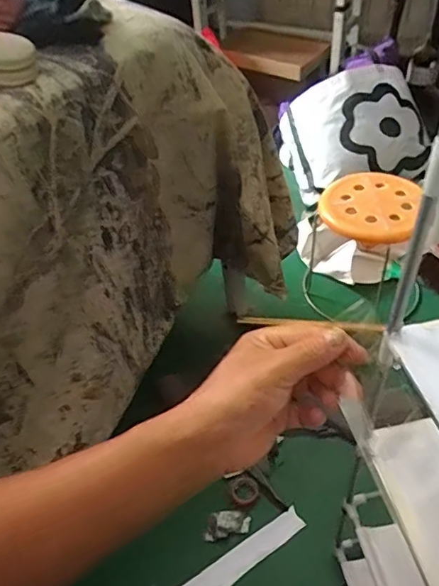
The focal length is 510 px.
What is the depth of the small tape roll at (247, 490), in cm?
89.4
